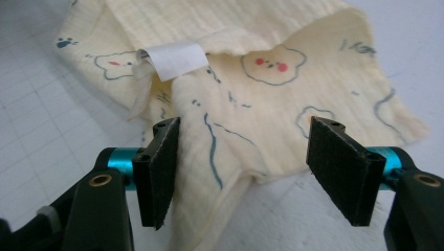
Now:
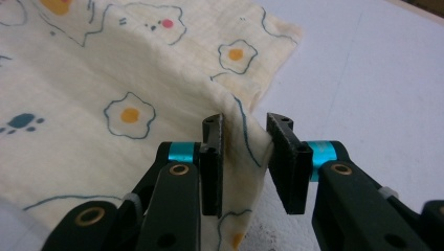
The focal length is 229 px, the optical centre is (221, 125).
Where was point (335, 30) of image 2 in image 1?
out of view
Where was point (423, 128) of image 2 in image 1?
out of view
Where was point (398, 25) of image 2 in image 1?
out of view
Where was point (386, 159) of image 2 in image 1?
out of view
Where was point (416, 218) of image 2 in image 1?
on the gripper
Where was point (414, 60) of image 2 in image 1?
out of view
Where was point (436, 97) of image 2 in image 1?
out of view
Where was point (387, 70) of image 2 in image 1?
out of view
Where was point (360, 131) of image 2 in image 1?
out of view
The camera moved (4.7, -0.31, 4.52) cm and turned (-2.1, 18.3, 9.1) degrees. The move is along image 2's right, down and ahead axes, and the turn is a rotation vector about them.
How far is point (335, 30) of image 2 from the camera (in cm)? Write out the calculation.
Same point in image 1: out of view, so can't triangulate
Depth: about 20.3 cm
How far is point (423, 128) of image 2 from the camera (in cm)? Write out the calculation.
Same point in image 1: out of view, so can't triangulate
Depth: about 15.7 cm
